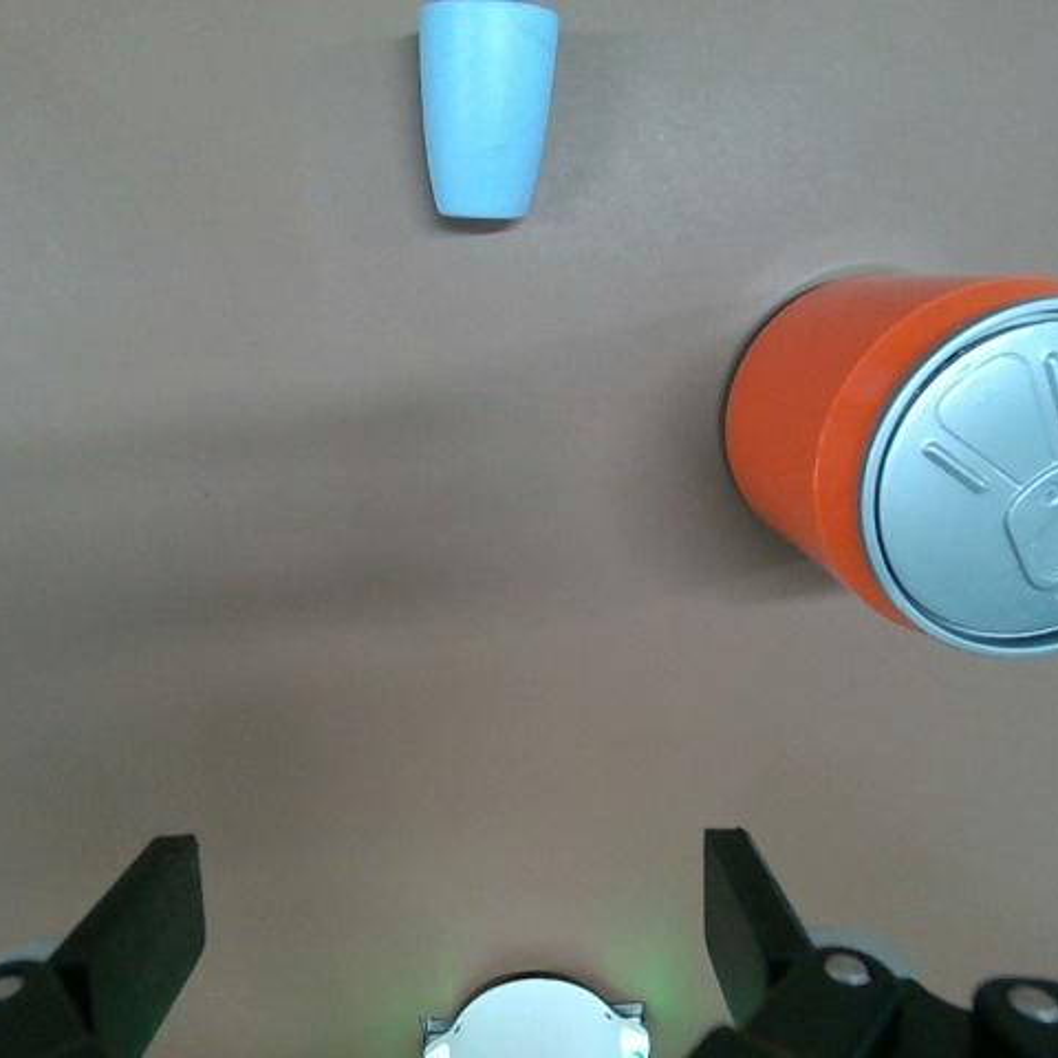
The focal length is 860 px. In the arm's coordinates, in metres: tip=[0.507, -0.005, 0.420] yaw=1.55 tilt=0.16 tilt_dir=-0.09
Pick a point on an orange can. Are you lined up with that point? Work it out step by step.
Orange can: pixel (977, 446)
Where the gripper would land: (493, 445)
Offset right in the picture ≈ 0.217 m
Offset up in the picture ≈ 0.033 m
Picture right, in the arm's axes = (cos(yaw), sin(yaw)) = (cos(1.55), sin(1.55)) = (0.021, 1.000)
Picture up, in the arm's axes = (-sin(yaw), cos(yaw)) = (-1.000, 0.021)
Move = offset right · picture right + offset up · picture up = 0.217 · (0.021, 1.000) + 0.033 · (-1.000, 0.021) = (-0.028, 0.218) m
Goal = tip + move = (0.507, -0.005) + (-0.028, 0.218) = (0.479, 0.213) m
Distance to move = √((-0.028)² + 0.218²) = 0.220 m
Lined up (within 0.02 m)? 0.220 ≥ 0.02, so no
